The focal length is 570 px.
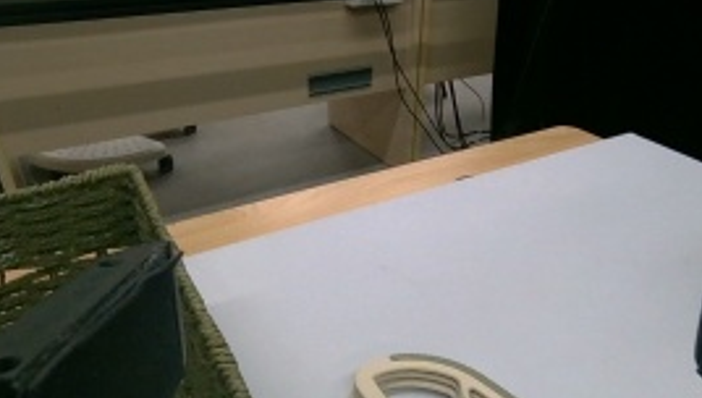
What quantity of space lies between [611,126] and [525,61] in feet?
1.012

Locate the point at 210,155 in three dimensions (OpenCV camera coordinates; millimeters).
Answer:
(-504, -155, 2100)

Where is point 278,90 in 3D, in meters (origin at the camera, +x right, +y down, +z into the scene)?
(-0.199, -0.303, 1.624)

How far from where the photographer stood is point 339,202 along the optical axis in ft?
1.967

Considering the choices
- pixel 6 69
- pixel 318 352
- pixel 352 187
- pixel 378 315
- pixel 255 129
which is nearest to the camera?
pixel 318 352

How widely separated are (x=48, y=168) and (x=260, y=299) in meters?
1.687

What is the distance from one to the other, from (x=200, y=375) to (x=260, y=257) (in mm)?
219

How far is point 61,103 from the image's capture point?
1366mm

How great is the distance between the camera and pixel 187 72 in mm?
1480

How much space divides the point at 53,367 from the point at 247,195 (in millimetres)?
1801

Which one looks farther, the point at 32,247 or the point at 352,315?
the point at 352,315

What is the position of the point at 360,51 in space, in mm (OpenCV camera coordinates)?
(29, -433, 1694)

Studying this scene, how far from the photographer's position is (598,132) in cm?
144.5

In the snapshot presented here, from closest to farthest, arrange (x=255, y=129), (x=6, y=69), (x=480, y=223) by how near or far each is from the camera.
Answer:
(x=480, y=223)
(x=6, y=69)
(x=255, y=129)

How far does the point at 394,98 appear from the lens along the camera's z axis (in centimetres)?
192.6

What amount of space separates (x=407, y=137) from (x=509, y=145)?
118.9 centimetres

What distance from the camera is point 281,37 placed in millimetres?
1563

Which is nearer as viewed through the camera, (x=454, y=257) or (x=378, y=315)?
(x=378, y=315)

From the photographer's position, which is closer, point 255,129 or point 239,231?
point 239,231

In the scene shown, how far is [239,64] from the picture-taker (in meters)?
1.538

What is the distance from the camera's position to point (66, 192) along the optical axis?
347 millimetres

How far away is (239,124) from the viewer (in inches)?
93.33

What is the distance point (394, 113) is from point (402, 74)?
18.8 centimetres
